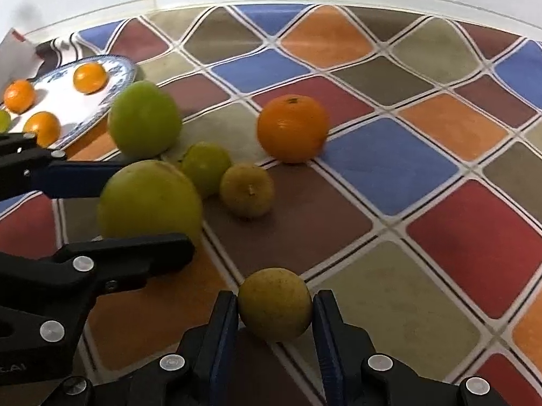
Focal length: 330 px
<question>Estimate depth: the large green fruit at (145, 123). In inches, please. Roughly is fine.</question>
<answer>About 7in</answer>
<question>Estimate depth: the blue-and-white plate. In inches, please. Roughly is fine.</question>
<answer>About 10in</answer>
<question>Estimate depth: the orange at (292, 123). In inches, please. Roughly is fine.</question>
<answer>About 7in</answer>
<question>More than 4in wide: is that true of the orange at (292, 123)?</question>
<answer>No</answer>
